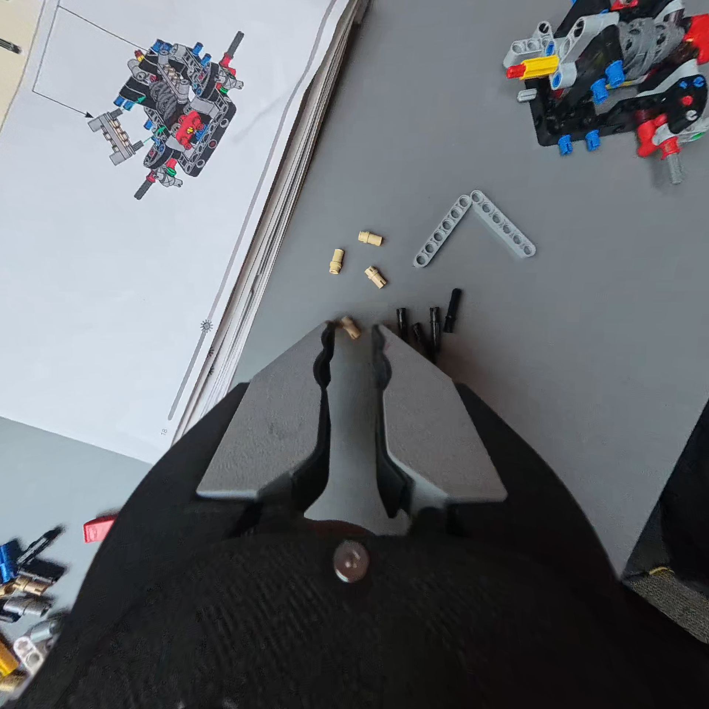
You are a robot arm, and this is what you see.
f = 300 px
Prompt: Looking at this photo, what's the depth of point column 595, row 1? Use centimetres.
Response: 13.2 cm.

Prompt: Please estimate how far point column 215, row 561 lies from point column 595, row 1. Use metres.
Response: 0.246 m.

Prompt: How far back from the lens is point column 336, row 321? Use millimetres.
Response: 156 mm.

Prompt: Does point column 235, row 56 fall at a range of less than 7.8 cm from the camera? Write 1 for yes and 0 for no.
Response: 0

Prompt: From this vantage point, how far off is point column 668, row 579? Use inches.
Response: 31.0 in.

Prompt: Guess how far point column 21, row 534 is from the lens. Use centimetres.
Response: 14.0 cm.

